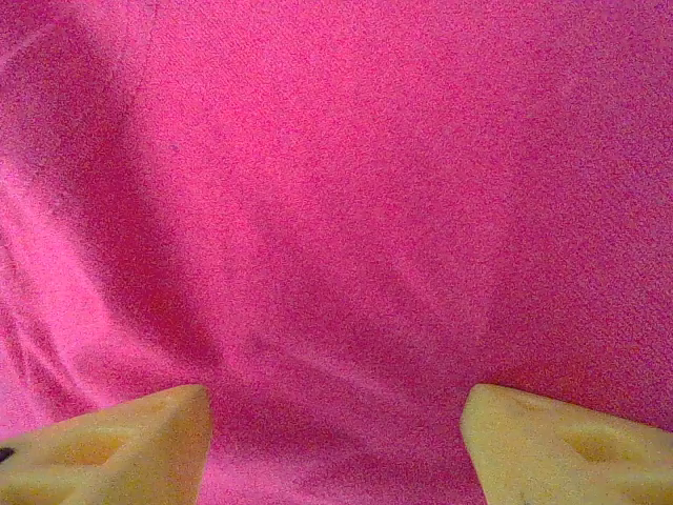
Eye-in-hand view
- estimated depth of the spot at pixel column 323, row 222: 89 millimeters
- camera-to-spot at pixel column 363, row 279 distance: 89 millimeters
- measured depth of the spot at pixel column 508, row 76: 72 millimeters
- direct distance the spot at pixel column 508, row 76–the spot at pixel column 582, row 89: 12 millimeters
- sensor-to-spot at pixel column 582, row 89 distance: 69 millimeters
